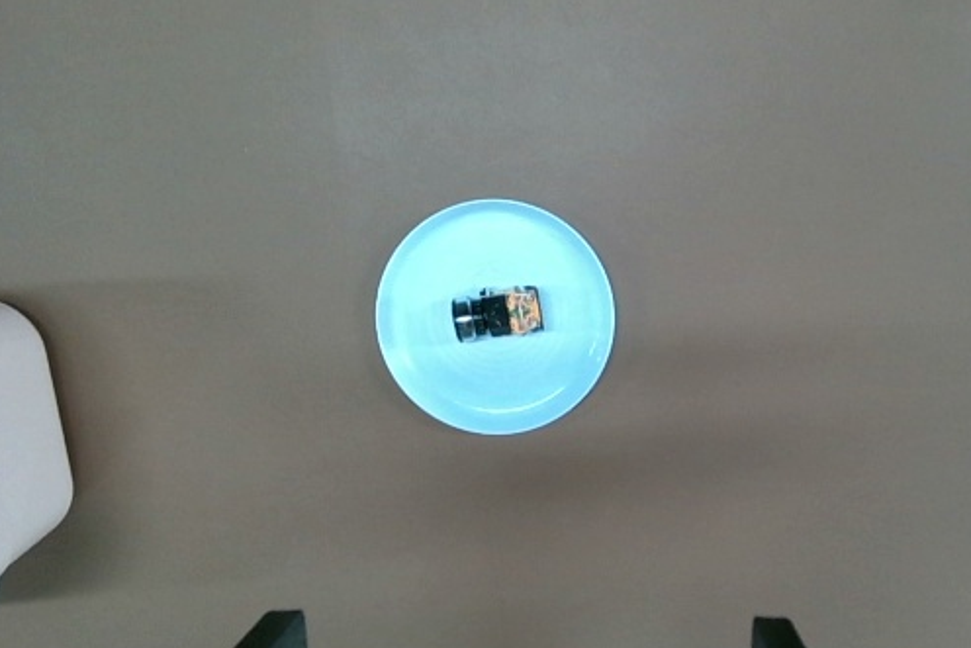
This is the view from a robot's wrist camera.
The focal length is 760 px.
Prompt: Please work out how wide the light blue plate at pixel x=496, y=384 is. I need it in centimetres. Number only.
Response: 18.4

